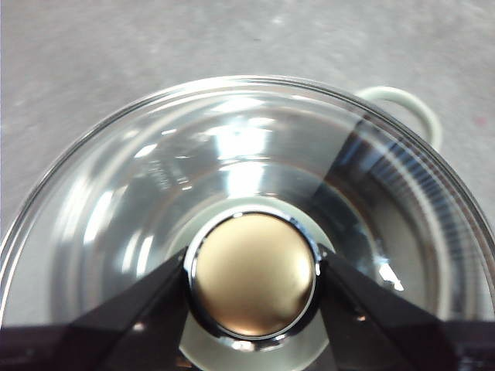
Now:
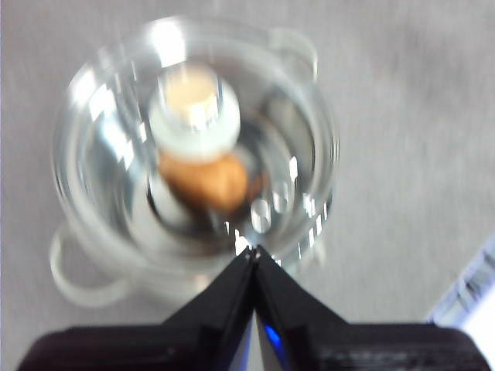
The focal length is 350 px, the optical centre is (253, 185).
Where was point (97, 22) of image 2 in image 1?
[128, 27]
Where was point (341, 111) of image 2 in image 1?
hidden
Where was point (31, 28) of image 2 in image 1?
[49, 30]
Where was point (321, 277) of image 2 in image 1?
out of view
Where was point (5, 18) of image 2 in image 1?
[18, 14]
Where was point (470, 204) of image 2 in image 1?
out of view
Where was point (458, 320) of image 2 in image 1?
out of view
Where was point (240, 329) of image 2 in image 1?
on the gripper
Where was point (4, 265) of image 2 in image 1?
out of view
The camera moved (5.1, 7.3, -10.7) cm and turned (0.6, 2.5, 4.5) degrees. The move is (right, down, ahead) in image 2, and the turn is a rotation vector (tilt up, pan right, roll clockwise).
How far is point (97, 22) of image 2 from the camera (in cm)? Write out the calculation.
Same point in image 1: (128, 27)
Lens distortion: small
With the camera's turn undone = (128, 27) rotated by (-0.6, -2.5, -4.5) degrees = (99, 40)
Shift in y = 40 - 22 = 18 px
Pixels from centre = 40 - 185 = -145 px
Depth = (focal length * move down - pixels from centre * move ahead) / shift = (350 * 7.3 - (-145) * (-10.7)) / 18 = (2555 - 1551.5) / 18 = 1003.5 / 18 = 55.8 cm
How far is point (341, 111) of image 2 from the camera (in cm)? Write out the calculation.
Same point in image 1: hidden, so can't triangulate
Estimated depth ≈ 49.9 cm
